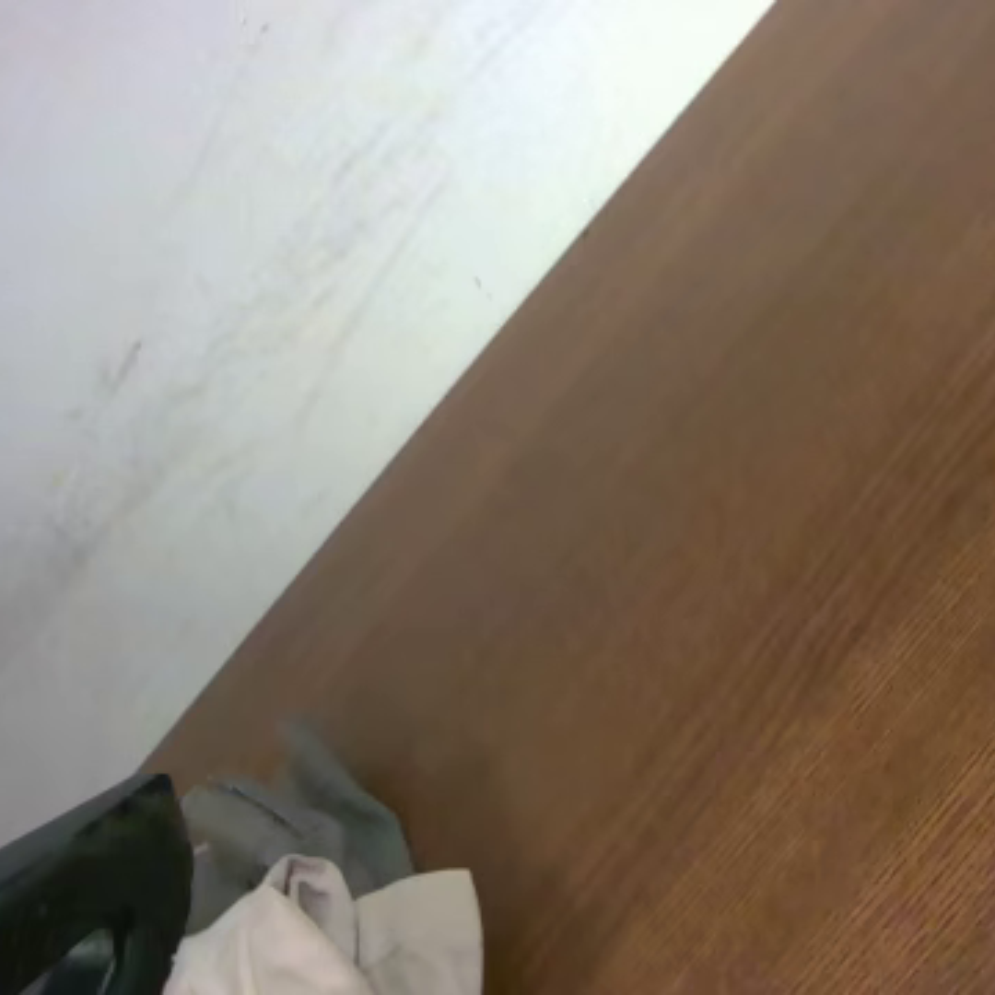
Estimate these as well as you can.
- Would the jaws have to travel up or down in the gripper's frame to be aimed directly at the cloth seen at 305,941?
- Move down.
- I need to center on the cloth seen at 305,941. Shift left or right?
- Left, that's it.
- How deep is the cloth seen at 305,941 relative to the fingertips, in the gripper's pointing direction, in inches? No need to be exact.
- 4 inches.
